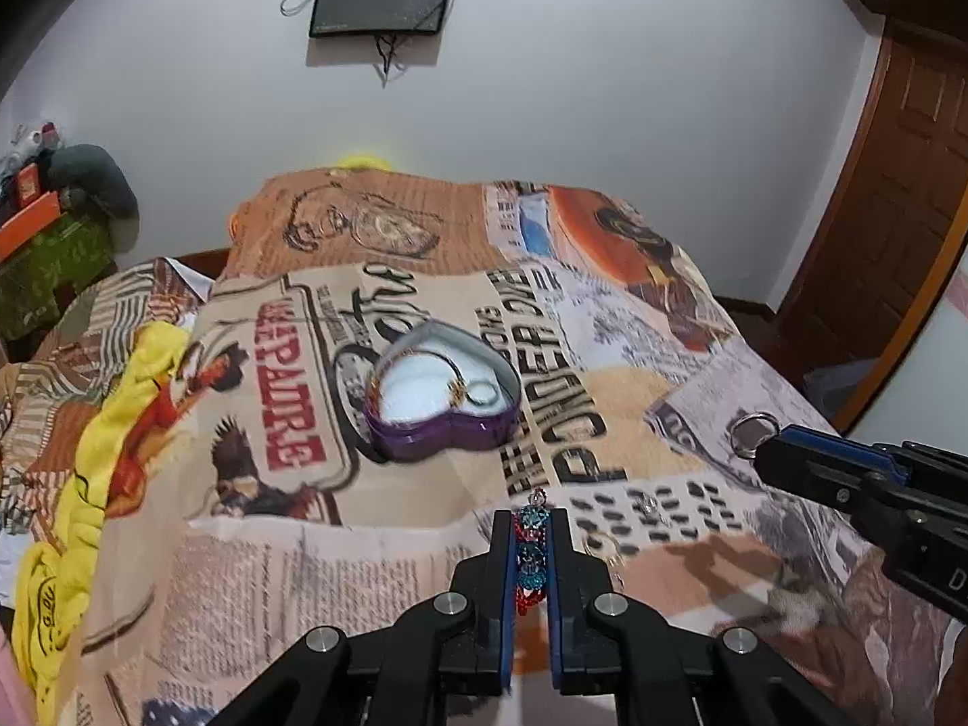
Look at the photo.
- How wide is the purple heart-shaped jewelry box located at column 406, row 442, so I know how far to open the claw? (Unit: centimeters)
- Roughly 10.0 cm
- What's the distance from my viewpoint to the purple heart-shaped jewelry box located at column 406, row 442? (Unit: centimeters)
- Roughly 24.1 cm
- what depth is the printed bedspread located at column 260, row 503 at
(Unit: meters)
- Roughly 0.193 m
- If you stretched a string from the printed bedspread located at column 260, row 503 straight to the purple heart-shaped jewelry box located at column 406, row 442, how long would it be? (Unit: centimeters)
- Roughly 9.6 cm
